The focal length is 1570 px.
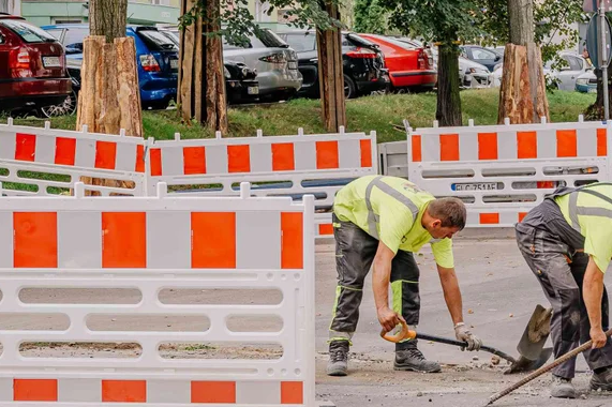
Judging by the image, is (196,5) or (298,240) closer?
(298,240)

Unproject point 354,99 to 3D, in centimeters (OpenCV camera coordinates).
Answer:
(98, -213, 3201)

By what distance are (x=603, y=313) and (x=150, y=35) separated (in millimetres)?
20257

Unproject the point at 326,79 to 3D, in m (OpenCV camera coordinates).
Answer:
(0.35, -2.14, 27.23)

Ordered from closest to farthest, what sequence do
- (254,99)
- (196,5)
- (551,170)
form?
(551,170), (196,5), (254,99)

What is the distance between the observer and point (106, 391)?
771cm

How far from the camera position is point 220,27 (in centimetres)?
2467

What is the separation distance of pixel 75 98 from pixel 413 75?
10.0m

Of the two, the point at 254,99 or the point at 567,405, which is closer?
the point at 567,405

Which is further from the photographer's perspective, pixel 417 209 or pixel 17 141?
pixel 17 141

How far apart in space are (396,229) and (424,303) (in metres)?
3.73

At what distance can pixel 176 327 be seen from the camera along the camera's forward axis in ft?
36.4

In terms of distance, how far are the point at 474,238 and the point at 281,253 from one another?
10291 mm

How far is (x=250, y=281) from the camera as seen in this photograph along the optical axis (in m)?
7.67

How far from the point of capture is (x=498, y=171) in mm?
18034

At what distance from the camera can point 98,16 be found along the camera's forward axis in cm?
1865

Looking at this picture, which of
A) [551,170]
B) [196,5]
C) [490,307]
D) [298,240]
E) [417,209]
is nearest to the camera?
[298,240]

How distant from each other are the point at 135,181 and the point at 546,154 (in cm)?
464

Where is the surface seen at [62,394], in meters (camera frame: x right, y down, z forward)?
(-1.18, 0.93, 7.75)

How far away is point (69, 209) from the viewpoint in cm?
771

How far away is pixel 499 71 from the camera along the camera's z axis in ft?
144

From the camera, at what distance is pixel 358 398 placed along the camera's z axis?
8.81 m

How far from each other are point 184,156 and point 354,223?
26.2 ft
